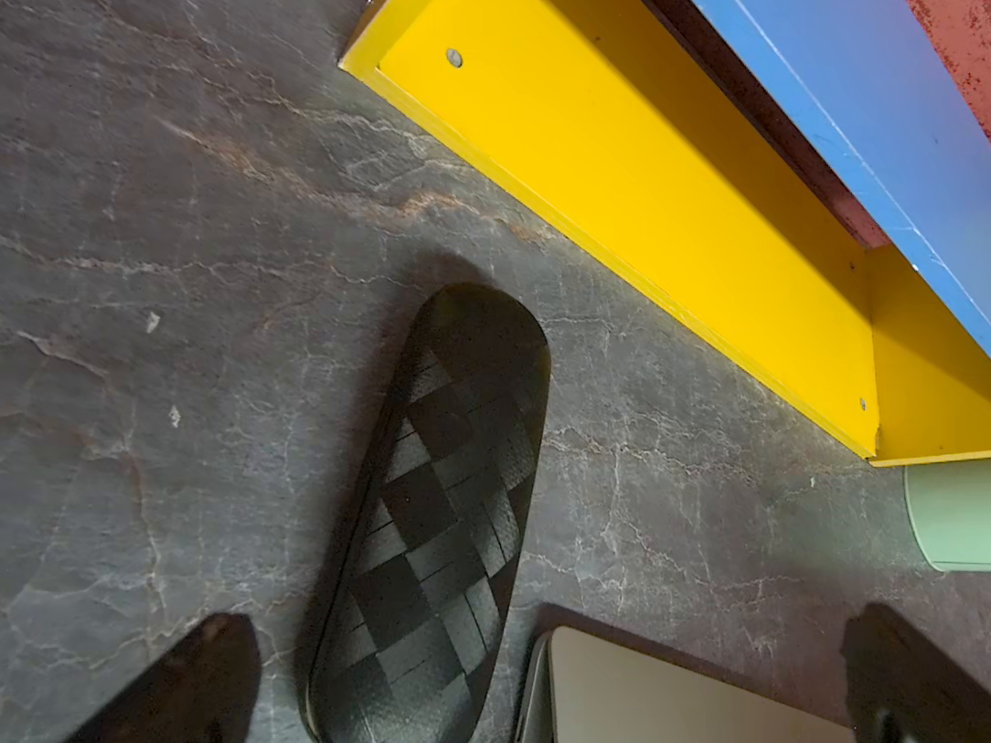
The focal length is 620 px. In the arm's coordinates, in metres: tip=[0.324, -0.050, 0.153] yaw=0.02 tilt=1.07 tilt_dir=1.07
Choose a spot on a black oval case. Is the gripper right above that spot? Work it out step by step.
Black oval case: pixel (438, 550)
Where the gripper would land: (241, 603)
Gap right in the picture: about 0.046 m
Gap up in the picture: about 0.014 m
Picture right, in the arm's axes = (cos(yaw), sin(yaw)) = (cos(0.02), sin(0.02)) = (1.000, 0.020)
Picture up, in the arm's axes = (-sin(yaw), cos(yaw)) = (-0.020, 1.000)
Move = gap right * picture right + gap up * picture up = 0.046 * (1.000, 0.020) + 0.014 * (-0.020, 1.000) = (0.046, 0.015) m
Goal = tip + move = (0.324, -0.050) + (0.046, 0.015) = (0.370, -0.035) m
Length of the move = sqrt(0.046^2 + 0.015^2) = 0.048 m
Lined up (within 0.02 m)? 0.048 >= 0.02, so no
